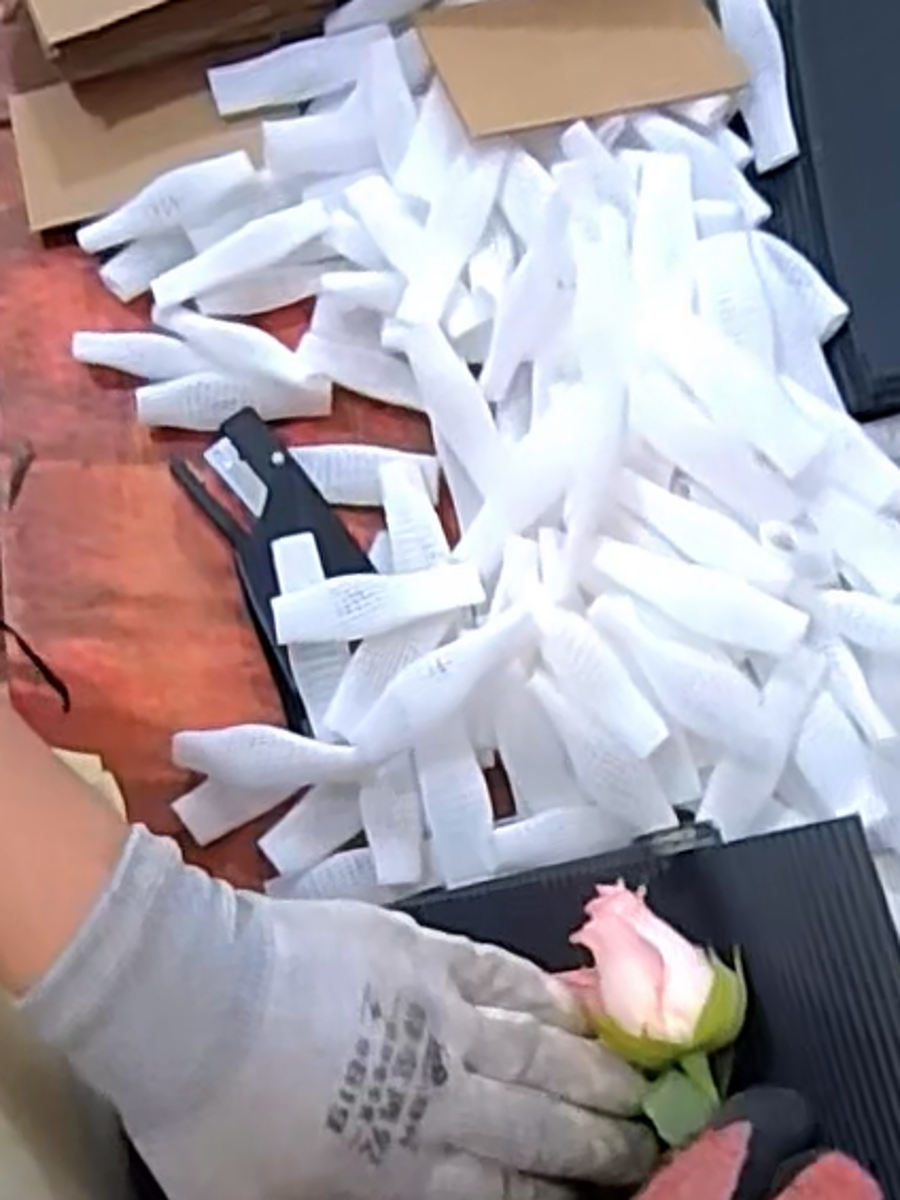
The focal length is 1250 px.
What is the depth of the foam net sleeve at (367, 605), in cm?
52.6
